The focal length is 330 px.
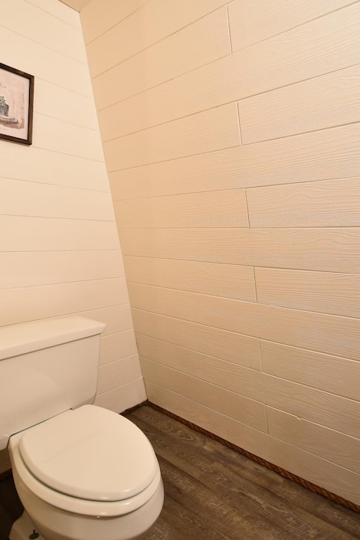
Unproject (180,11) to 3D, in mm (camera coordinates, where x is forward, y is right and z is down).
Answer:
(1240, 2, -1049)

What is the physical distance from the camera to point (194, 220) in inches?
58.7

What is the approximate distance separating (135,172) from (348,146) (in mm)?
984

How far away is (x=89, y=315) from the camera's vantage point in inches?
68.9

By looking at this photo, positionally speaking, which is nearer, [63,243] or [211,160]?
[211,160]

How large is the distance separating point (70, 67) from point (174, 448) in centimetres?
196

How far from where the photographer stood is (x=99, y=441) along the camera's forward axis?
1.10 meters

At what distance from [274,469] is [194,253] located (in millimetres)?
985

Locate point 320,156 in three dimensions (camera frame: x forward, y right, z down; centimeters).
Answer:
(109, 47, -38)

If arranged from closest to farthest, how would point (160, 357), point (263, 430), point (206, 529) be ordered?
point (206, 529) → point (263, 430) → point (160, 357)

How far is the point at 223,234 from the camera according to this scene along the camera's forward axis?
1.41m

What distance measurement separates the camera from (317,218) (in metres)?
1.15

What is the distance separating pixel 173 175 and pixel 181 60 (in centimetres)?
48

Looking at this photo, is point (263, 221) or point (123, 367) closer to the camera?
point (263, 221)

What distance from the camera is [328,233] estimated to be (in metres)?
1.13

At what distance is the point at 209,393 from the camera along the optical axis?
5.55ft

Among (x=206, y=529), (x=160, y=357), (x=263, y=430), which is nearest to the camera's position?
(x=206, y=529)

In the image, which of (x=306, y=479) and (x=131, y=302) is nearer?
(x=306, y=479)

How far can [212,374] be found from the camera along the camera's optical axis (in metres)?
1.65

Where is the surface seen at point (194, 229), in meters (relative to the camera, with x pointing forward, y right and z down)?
(1.50, 0.07, -0.19)

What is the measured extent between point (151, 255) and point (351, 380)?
1030mm

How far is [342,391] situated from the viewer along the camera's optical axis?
1242 millimetres

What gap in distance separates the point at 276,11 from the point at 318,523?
178cm
